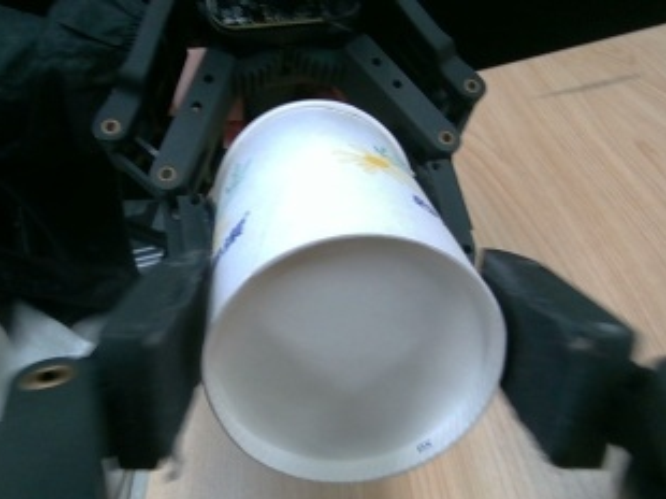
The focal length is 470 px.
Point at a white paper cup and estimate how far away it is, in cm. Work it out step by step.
Location: (353, 347)
Endpoints: (205, 374), (443, 226)
Size in pixels = √((443 - 205)² + (374 - 226)²) = 280 px
True size ≈ 4.7 cm
Depth = focal length · true size / size in pixels = 470 · 4.7 / 280 = 7.9 cm
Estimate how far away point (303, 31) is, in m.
0.15
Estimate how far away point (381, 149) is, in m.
0.10
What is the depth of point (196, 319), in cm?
8.1
